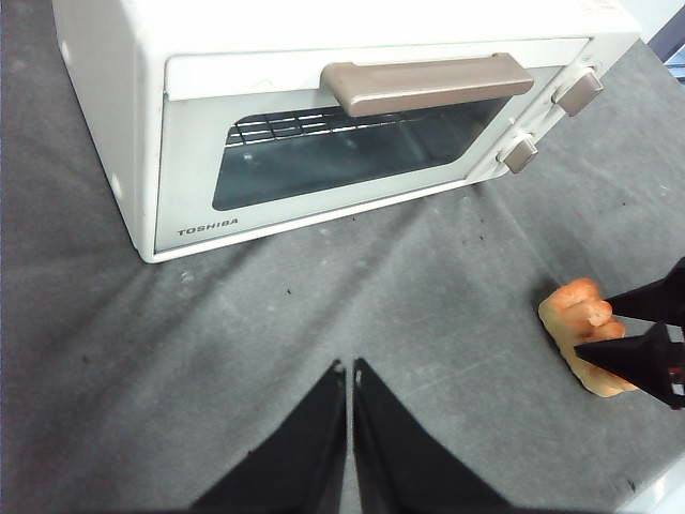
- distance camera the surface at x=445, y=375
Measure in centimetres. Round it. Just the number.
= 40
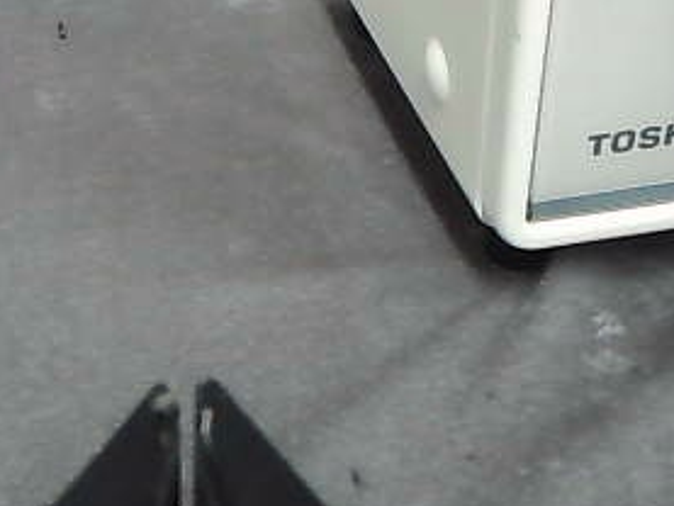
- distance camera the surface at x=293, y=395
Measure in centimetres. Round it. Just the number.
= 29
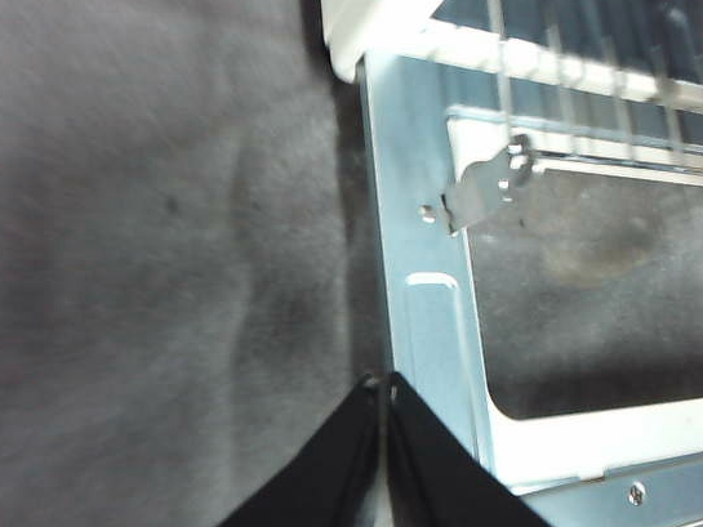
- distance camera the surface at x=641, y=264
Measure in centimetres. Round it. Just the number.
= 28
